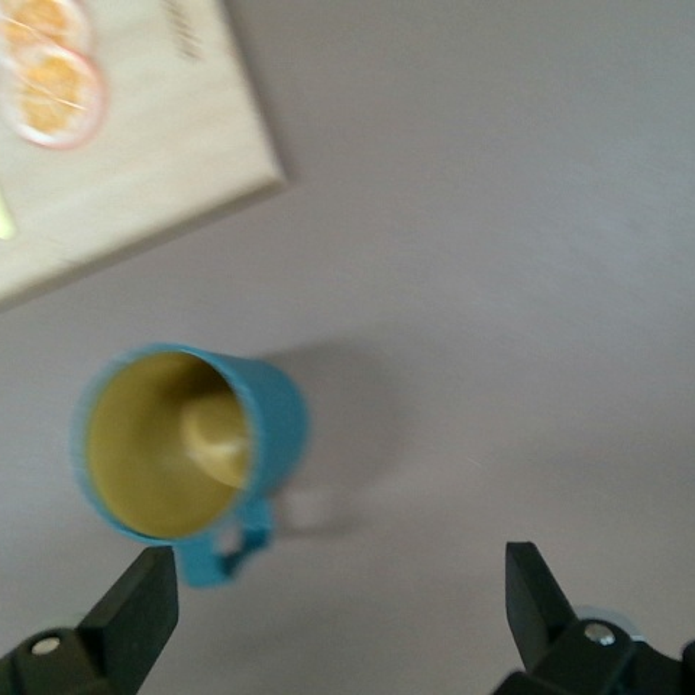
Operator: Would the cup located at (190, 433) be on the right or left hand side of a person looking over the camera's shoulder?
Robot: Left
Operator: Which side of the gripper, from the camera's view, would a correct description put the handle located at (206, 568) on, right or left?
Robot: Left
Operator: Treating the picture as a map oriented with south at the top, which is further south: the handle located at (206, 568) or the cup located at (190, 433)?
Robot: The cup
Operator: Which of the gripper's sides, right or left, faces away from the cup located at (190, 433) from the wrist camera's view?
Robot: Right
